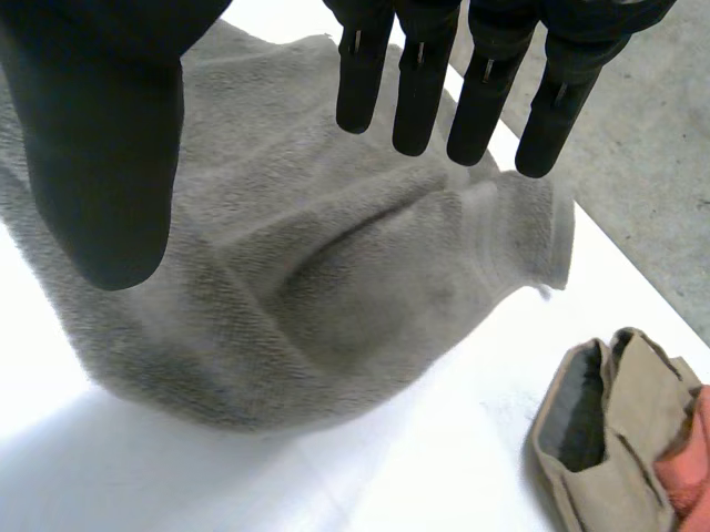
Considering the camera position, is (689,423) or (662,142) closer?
(689,423)

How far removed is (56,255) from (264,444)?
128 mm

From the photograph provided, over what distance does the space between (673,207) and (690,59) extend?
16.9 cm

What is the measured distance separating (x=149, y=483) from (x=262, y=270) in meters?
0.122

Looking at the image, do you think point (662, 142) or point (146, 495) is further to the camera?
point (662, 142)

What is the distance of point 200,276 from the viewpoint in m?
0.232

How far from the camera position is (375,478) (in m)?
0.222

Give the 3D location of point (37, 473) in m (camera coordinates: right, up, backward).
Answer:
(-0.113, -0.077, -0.157)

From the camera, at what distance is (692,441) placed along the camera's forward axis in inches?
10.66

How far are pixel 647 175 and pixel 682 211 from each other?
6.0cm

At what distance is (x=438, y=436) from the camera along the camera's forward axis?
10.12 inches

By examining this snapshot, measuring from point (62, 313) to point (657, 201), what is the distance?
2.069ft

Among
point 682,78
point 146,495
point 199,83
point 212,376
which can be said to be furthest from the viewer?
point 682,78

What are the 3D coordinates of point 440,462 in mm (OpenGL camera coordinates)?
(51, -114, -247)

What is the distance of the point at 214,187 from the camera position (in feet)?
0.888

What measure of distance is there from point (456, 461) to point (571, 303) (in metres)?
0.245

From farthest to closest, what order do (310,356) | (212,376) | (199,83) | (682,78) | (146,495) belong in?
(682,78)
(199,83)
(310,356)
(212,376)
(146,495)

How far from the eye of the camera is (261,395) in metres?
0.215

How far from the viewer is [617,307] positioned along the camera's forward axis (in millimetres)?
477

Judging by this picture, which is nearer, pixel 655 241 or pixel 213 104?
pixel 213 104

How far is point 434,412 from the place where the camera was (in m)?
0.265

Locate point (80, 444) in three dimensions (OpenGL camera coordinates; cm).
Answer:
(-10.5, -7.1, -16.7)

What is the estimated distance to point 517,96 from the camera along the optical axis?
60.4cm
